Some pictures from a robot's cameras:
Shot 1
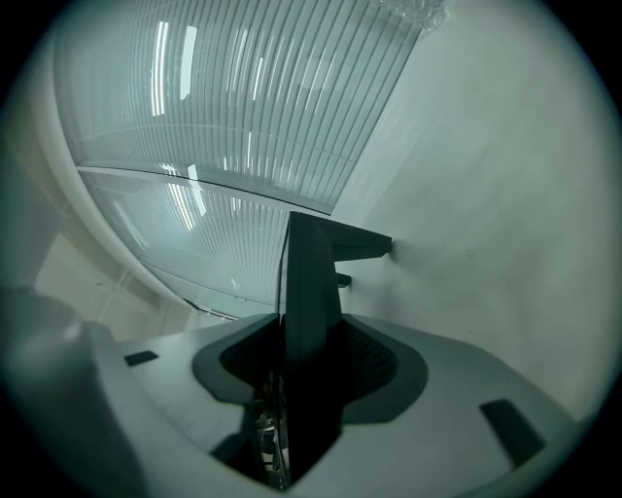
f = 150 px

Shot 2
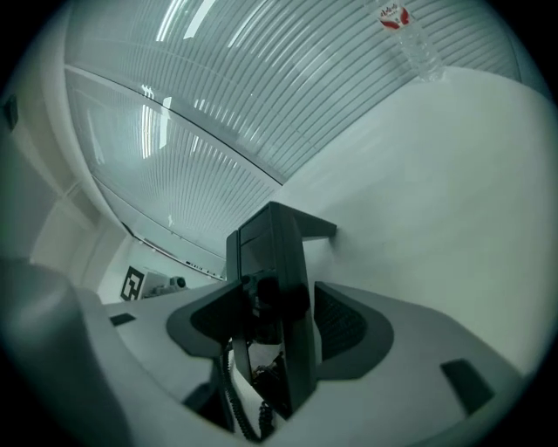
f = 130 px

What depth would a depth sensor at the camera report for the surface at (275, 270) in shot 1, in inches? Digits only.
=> 29.7
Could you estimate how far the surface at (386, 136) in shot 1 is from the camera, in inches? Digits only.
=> 8.3
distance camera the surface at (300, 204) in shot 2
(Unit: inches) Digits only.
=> 11.9
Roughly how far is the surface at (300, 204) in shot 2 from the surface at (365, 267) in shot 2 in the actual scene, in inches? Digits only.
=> 8.1
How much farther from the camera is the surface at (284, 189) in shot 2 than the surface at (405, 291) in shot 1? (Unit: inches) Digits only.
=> 11.8
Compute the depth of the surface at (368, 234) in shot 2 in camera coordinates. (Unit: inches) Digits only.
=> 5.4
